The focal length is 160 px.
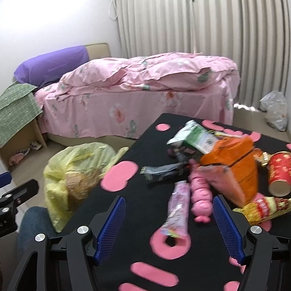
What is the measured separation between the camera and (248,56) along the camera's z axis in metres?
1.572

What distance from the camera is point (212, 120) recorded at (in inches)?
22.90

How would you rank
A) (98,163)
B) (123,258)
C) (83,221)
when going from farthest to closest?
1. (98,163)
2. (83,221)
3. (123,258)

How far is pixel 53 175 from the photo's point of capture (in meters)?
0.364

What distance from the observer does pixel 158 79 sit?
60.2 cm

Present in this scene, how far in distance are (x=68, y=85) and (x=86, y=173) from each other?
908mm

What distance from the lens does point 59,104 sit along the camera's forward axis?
1.144 meters

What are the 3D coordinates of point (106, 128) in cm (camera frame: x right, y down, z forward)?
(-24.0, -10.4, 94.3)

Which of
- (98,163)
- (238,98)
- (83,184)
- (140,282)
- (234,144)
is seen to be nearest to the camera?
(140,282)

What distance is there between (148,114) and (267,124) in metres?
1.585

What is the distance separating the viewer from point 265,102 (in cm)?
137.4

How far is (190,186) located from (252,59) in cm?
222.2

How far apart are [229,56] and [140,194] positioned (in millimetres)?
2292

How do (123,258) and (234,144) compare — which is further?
(234,144)

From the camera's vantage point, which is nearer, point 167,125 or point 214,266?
point 214,266

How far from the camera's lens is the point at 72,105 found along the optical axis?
1.033 meters

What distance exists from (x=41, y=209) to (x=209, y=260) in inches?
16.40

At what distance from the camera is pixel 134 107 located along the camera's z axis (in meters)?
0.746

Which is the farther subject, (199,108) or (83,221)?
(199,108)

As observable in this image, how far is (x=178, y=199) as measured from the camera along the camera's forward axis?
0.810 feet

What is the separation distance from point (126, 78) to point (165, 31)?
78.50 inches

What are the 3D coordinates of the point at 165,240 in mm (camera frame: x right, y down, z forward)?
(25, 139, 202)

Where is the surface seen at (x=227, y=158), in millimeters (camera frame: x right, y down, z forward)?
(142, 22, 252)
